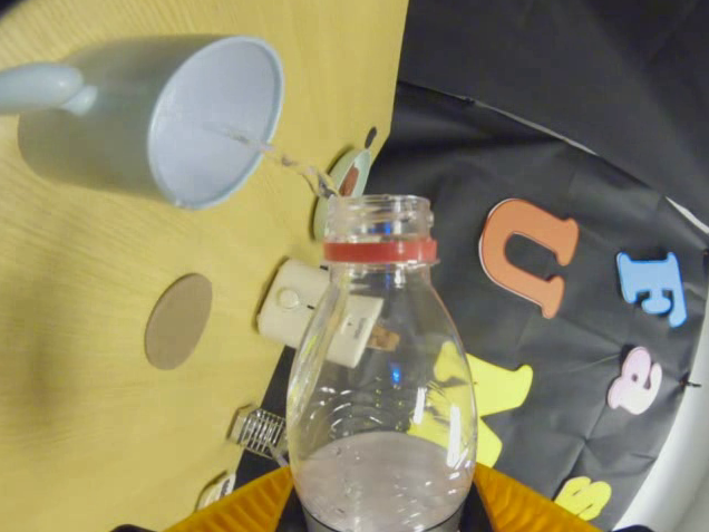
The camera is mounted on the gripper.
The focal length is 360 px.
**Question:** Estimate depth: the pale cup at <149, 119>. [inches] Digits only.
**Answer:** 3.1

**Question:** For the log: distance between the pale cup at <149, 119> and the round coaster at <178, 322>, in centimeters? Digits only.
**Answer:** 28.9

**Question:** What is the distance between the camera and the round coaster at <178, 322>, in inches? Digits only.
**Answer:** 12.7

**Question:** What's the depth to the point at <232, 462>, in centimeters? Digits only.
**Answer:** 55.4

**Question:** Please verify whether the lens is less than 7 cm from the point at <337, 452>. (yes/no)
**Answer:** No.

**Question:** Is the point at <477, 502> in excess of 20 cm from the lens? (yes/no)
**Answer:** No.

